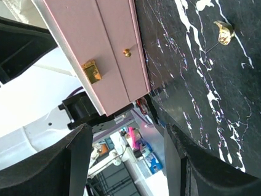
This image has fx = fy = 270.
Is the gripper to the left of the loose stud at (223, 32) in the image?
Yes.
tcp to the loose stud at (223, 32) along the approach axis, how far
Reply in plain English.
Still 3.7 cm.
